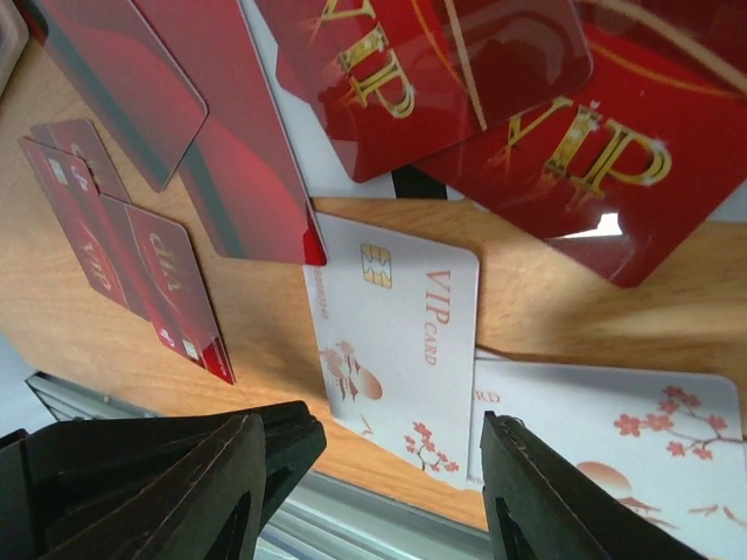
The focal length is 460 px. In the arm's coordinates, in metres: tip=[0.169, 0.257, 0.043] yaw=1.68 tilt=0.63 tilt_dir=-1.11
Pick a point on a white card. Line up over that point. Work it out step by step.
White card: at (392, 298)
Going straight down, the gripper lands at: (447, 344)
Offset right in the image ≈ -0.016 m
Offset up in the image ≈ 0.009 m
Image right, in the arm's axes = (cos(yaw), sin(yaw)) = (cos(1.68), sin(1.68)) = (-0.109, 0.994)
Image up, in the arm's axes = (-sin(yaw), cos(yaw)) = (-0.994, -0.109)
Move = offset right · image right + offset up · image up = -0.016 · (-0.109, 0.994) + 0.009 · (-0.994, -0.109) = (-0.007, -0.017) m
New position = tip + move = (0.169, 0.257) + (-0.007, -0.017) = (0.162, 0.240) m
Distance to move = √((-0.007)² + (-0.017)²) = 0.018 m
Lined up before the move (within 0.02 m)? 0.018 < 0.02, so yes
